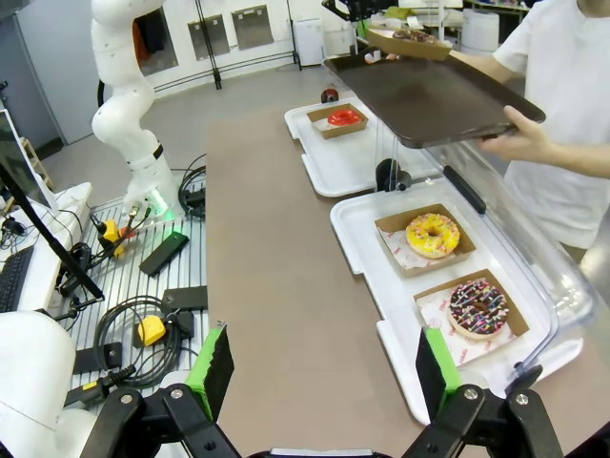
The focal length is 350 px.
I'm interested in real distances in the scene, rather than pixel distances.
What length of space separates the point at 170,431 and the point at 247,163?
840 mm

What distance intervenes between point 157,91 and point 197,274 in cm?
410.8

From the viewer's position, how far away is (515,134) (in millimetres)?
456

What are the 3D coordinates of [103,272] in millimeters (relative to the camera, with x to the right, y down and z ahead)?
(-586, 103, 877)

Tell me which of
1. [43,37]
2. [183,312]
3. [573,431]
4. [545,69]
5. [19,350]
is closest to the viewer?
[19,350]

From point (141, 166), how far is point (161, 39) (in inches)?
147.49

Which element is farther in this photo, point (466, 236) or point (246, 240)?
point (246, 240)

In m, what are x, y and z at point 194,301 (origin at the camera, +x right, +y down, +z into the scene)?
(-0.256, 0.148, 0.759)

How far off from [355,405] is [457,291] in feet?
0.744

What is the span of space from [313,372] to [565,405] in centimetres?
39.1

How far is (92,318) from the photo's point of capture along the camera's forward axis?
0.763m

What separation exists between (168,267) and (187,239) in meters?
0.098

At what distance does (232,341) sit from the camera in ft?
1.729

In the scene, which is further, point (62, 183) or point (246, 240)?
point (62, 183)

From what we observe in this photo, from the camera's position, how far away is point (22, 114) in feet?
10.436

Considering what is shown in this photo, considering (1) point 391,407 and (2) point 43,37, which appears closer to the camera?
(1) point 391,407

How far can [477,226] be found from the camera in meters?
0.616

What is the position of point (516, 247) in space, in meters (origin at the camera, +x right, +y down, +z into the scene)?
(0.239, 0.012, 0.343)

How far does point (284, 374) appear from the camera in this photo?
1.569 feet

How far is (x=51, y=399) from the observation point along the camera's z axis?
0.278 meters

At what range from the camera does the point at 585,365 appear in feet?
1.269

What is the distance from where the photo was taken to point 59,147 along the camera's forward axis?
3609mm

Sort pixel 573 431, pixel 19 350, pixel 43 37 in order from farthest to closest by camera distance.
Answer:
pixel 43 37
pixel 573 431
pixel 19 350
